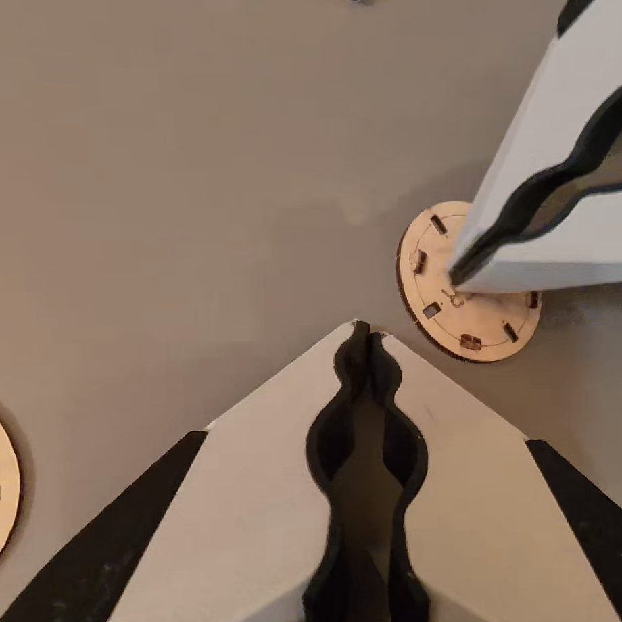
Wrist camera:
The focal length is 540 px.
Measured point to point, the surface at <78, 41> and the surface at <234, 443> are 11.7 centimeters apart.
Of the surface at <354, 301> and the surface at <533, 509>, the one sitting further away is the surface at <354, 301>.
The vector from the surface at <278, 124> to the surface at <12, 571> has a length of 13.1 centimeters.
The z-distance from the camera to the surface at <383, 360> is 12.1 centimeters.
The surface at <278, 124> appears at a camera distance of 16.9 centimeters.
The surface at <78, 41> has a depth from the camera of 15.8 centimeters.
Seen from the camera, the surface at <234, 443> lies at a depth of 9.5 centimeters.
Seen from the camera, the surface at <12, 571> lies at a depth of 11.2 centimeters.
